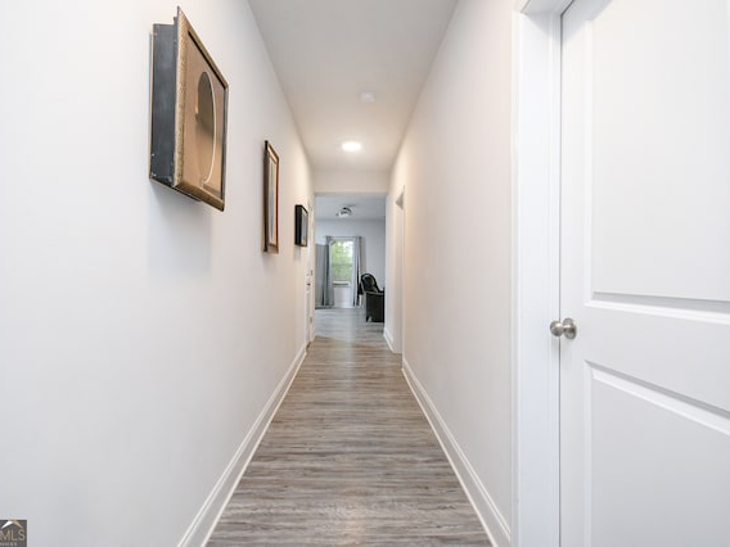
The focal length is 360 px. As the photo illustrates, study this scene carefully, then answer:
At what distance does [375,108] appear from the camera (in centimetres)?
321

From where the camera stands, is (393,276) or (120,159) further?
(393,276)

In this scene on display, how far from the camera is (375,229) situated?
10027 mm

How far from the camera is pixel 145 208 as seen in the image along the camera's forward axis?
0.95 metres

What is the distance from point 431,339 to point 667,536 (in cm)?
170

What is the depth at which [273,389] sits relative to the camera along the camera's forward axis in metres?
2.53

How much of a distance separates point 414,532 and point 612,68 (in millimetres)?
1718

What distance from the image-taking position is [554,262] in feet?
3.86

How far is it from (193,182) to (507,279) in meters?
1.10

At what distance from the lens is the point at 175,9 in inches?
44.4

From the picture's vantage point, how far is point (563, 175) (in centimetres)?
115

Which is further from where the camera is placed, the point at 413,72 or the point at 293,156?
the point at 293,156

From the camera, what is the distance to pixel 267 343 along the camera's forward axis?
2.41 meters

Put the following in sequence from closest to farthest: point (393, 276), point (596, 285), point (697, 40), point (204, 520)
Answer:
1. point (697, 40)
2. point (596, 285)
3. point (204, 520)
4. point (393, 276)

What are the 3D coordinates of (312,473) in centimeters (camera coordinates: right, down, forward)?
(-27, 104, 183)

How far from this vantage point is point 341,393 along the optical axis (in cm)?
303

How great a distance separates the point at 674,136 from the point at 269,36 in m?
2.27

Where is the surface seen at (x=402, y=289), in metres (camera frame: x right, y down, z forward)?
(0.42, 0.18, 4.01)

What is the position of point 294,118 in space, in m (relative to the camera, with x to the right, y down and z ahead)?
(-0.68, -1.50, 3.41)

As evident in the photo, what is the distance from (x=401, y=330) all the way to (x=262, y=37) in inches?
128

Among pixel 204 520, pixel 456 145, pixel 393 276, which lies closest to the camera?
pixel 204 520

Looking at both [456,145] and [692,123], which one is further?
[456,145]

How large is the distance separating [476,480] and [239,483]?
44.1 inches
